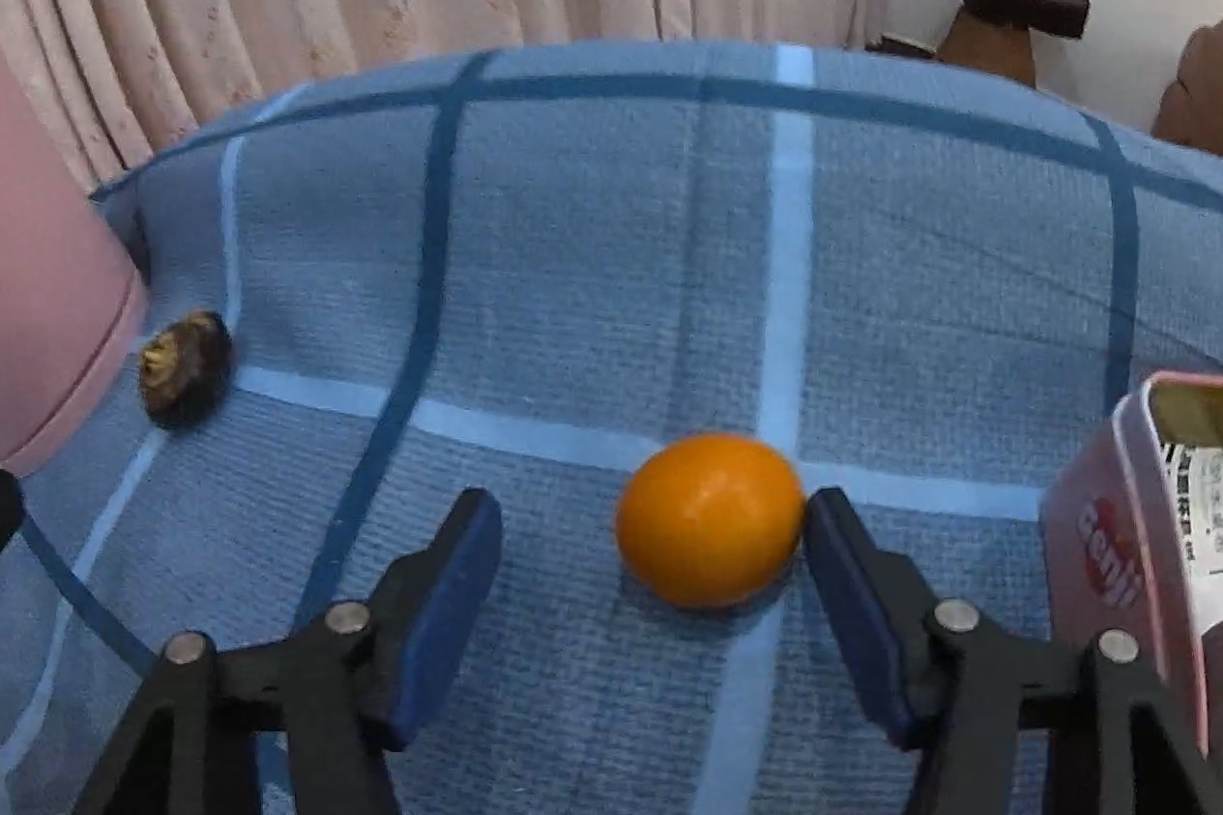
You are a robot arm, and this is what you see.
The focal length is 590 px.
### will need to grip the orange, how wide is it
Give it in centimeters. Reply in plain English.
The real width of the orange is roughly 3.6 cm.

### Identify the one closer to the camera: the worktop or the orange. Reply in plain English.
Between the worktop and the orange, the one more in the foreground is the orange.

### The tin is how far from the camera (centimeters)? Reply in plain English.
The distance from the camera to the tin is 8.9 cm.

